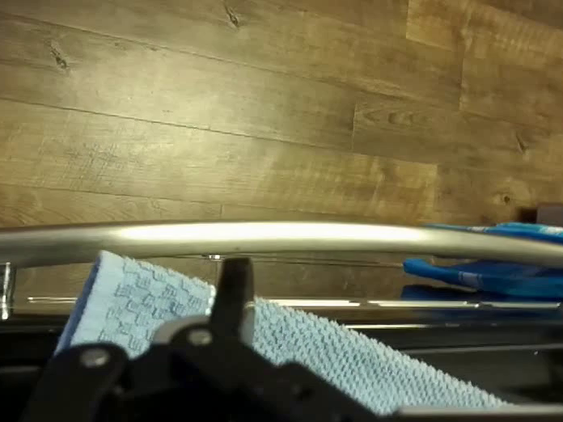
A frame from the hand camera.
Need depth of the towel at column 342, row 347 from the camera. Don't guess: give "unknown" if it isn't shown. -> The camera is 329 millimetres from the towel at column 342, row 347.
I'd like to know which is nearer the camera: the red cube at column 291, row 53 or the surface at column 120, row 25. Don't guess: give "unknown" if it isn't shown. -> unknown
